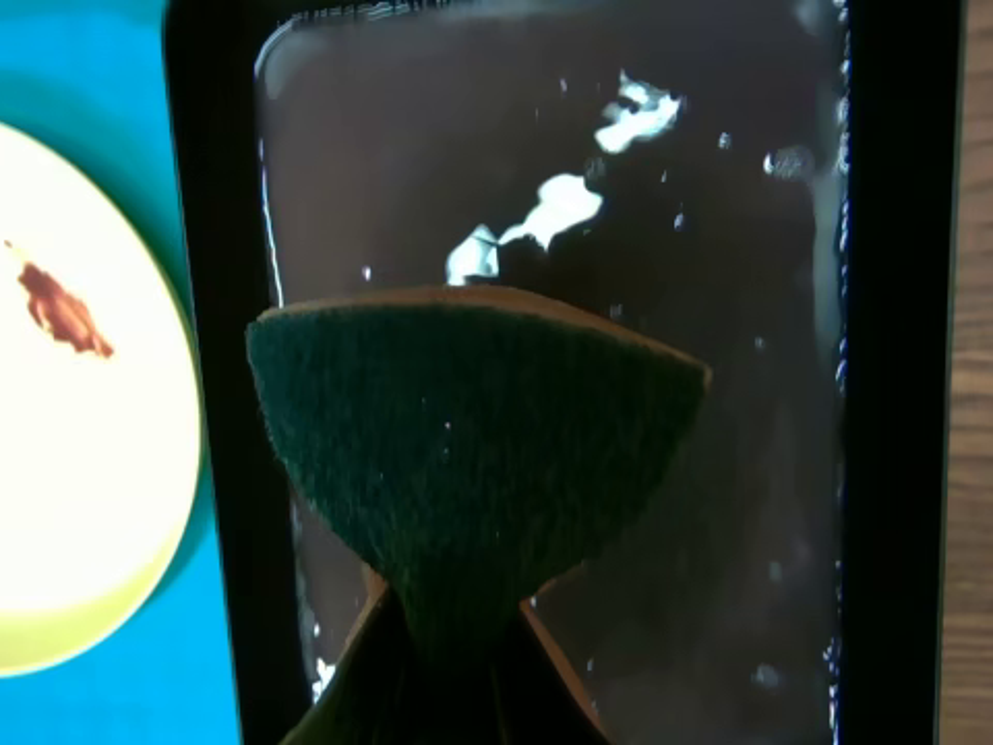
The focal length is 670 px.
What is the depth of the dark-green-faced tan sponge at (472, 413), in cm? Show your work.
Actual size ~ 4.1 cm
Edge pixels: (365, 296), (598, 551)
Size in pixels = sqrt((598 - 365)**2 + (551 - 296)**2) = 345 px
Distance from the camera = focal length * actual size / size in pixels = 670 * 4.1 / 345 = 8.0 cm
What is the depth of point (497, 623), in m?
0.077
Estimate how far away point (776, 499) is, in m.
0.204
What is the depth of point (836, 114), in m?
0.186
